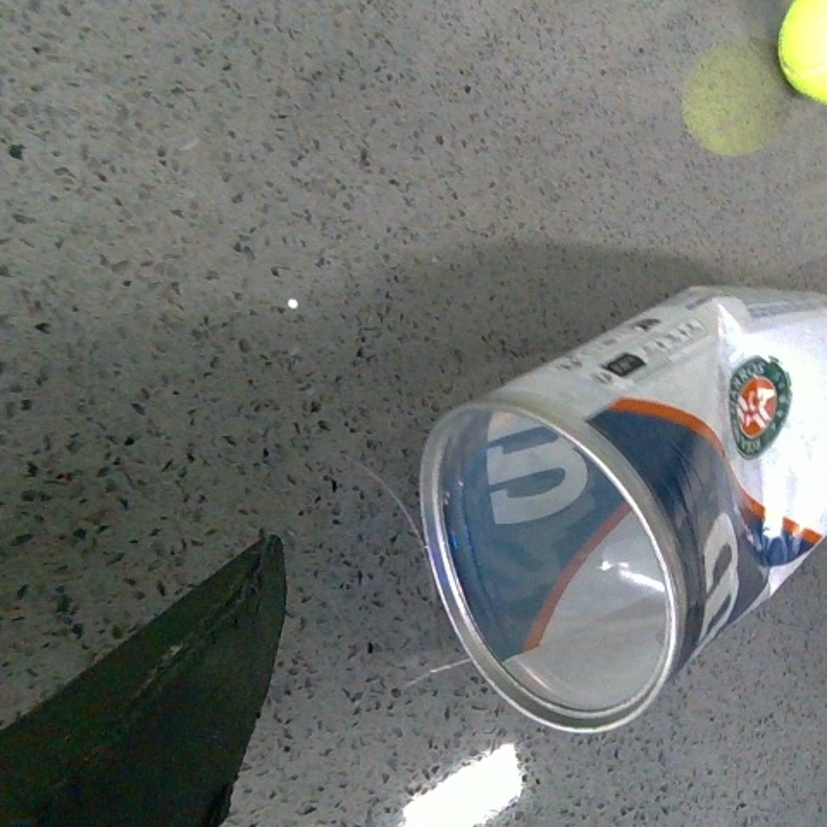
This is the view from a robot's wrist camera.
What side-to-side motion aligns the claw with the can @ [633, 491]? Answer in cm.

1.6 cm to the right

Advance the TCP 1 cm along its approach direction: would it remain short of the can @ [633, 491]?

yep

